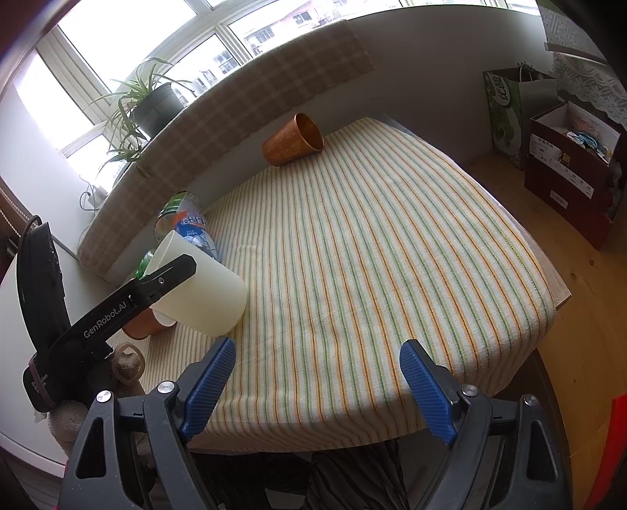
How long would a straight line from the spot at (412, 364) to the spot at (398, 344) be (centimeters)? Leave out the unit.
6.0
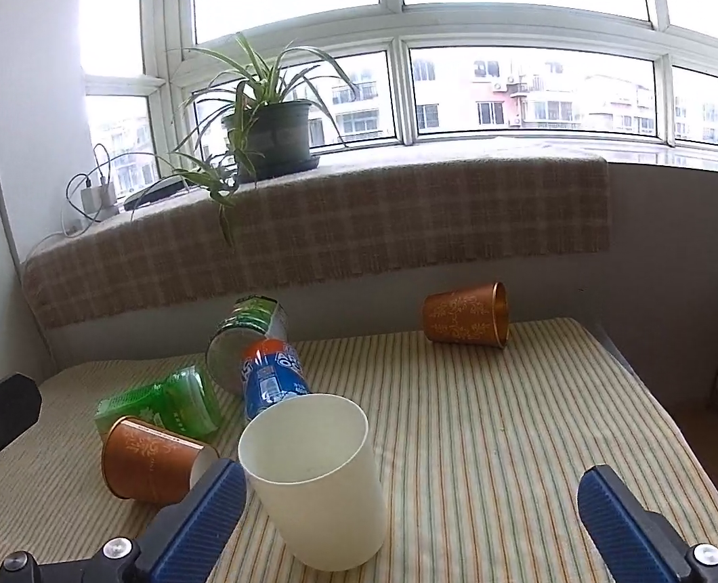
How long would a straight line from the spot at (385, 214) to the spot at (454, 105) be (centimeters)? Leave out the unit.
86.1
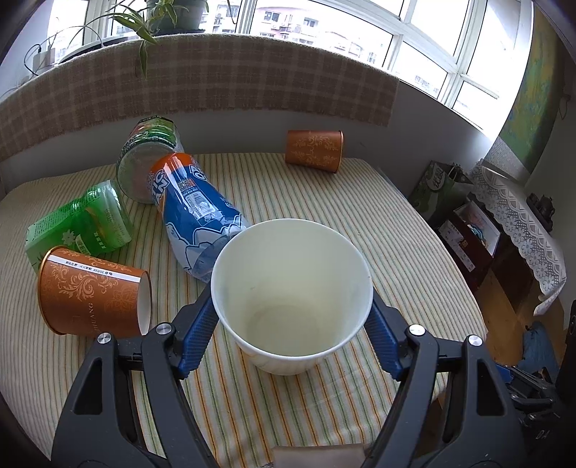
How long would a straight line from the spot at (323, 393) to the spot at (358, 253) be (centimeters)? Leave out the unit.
12.2
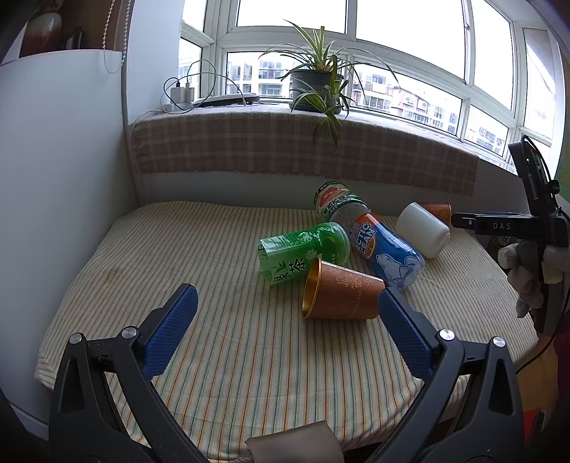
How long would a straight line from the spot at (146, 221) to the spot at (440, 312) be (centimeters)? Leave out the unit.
55.6
